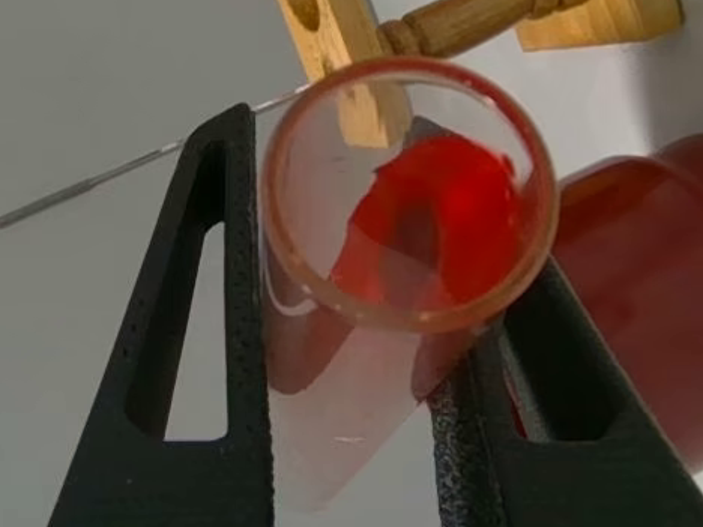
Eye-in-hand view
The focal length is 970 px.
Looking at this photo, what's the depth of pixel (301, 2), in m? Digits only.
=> 0.24
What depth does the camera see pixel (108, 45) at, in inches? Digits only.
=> 16
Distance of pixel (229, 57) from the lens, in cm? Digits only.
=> 43
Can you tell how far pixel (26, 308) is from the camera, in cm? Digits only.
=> 43
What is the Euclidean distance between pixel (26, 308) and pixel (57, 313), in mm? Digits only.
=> 14
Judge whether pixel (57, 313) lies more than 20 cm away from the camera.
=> yes
